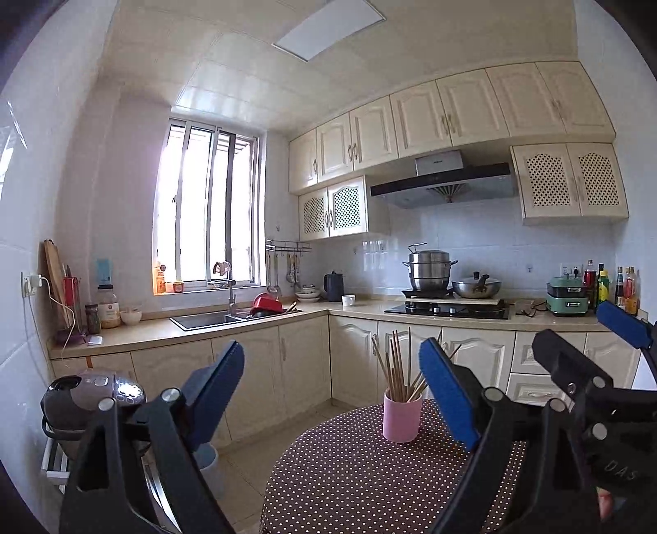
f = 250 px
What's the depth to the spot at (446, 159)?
139.9 cm
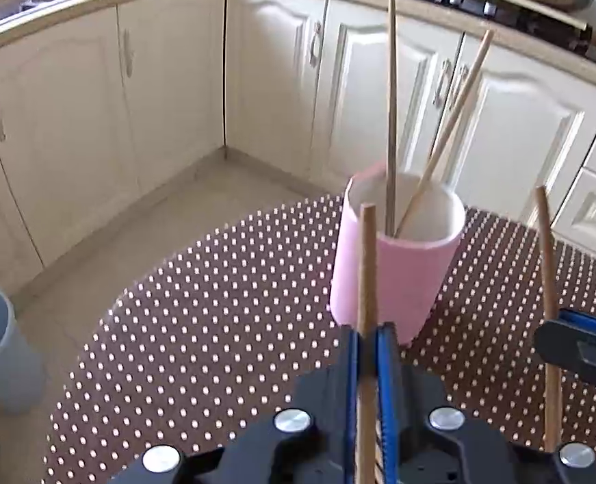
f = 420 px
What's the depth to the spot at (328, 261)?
42.7 cm
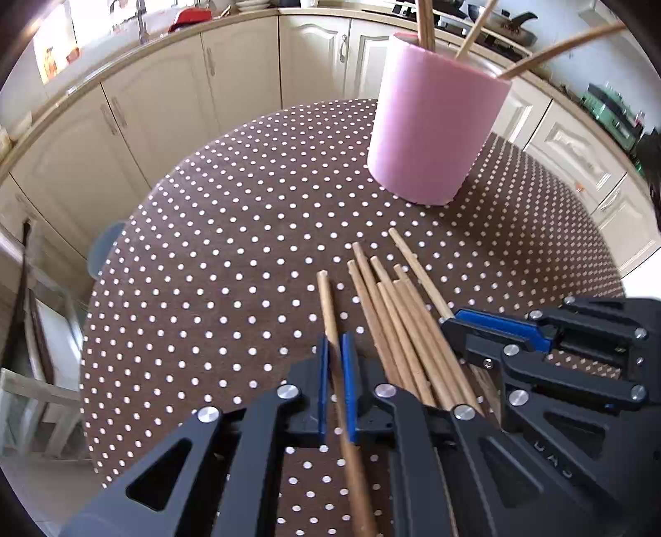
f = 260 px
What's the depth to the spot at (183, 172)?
20.9 cm
